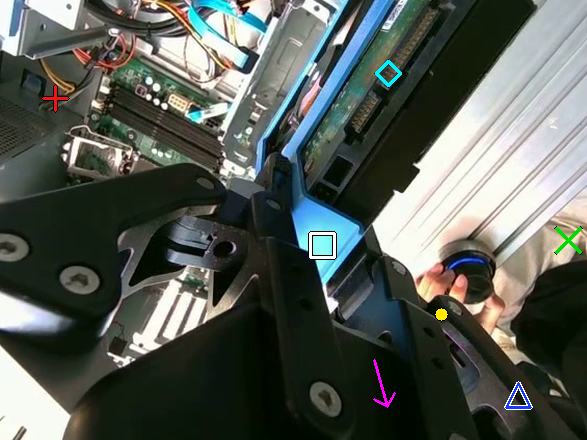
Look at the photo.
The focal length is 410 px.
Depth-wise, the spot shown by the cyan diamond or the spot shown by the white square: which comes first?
spot shown by the cyan diamond

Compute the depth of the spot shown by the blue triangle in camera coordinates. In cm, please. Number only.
9.5

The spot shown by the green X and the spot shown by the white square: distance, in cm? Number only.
74.8

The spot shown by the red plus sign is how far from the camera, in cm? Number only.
42.1

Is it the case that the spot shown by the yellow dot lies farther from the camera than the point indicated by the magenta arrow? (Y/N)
Y

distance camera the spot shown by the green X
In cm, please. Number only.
72.0

